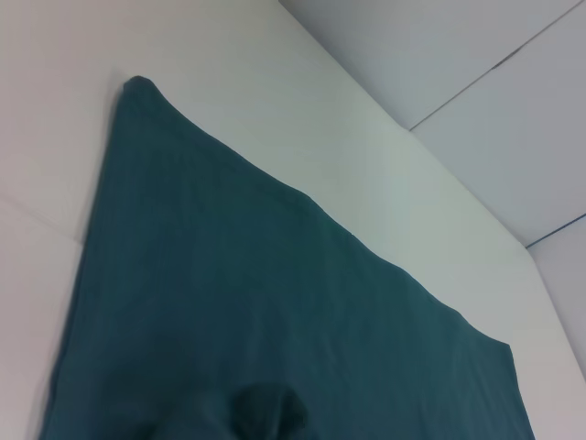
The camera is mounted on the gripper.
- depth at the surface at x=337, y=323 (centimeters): 42.4
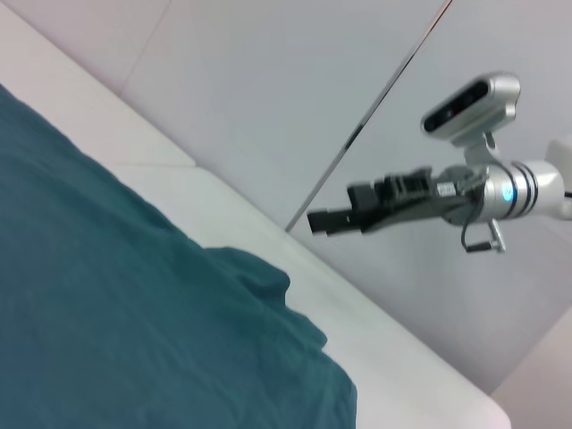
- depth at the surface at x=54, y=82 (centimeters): 79.1
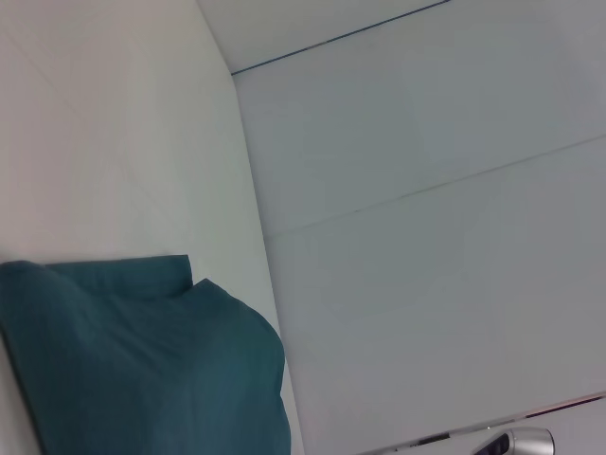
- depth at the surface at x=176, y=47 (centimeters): 76.1
